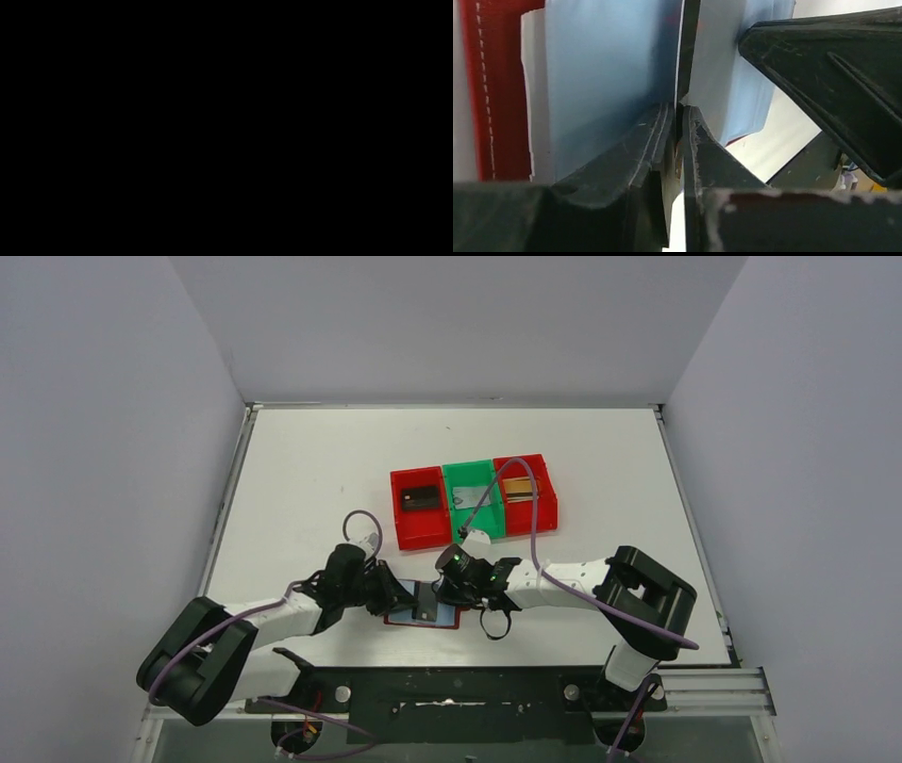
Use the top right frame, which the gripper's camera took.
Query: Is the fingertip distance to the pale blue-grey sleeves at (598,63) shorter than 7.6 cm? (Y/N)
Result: Y
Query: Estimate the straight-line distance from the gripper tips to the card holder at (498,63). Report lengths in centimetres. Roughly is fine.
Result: 7 cm
